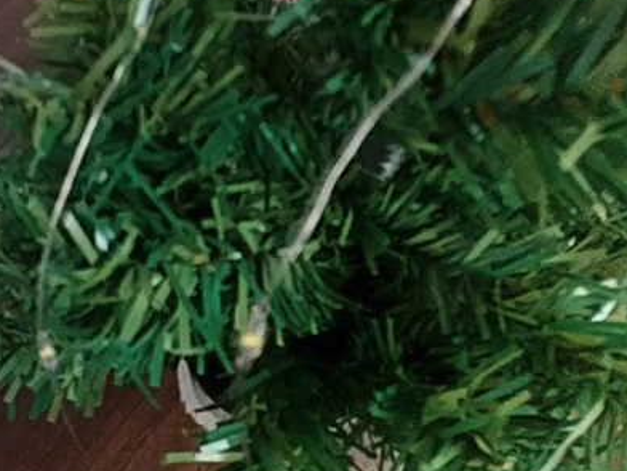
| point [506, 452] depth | 9.0 cm |
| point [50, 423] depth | 25.3 cm |
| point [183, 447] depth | 26.3 cm |
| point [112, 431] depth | 25.8 cm |
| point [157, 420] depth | 26.7 cm |
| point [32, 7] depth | 38.4 cm |
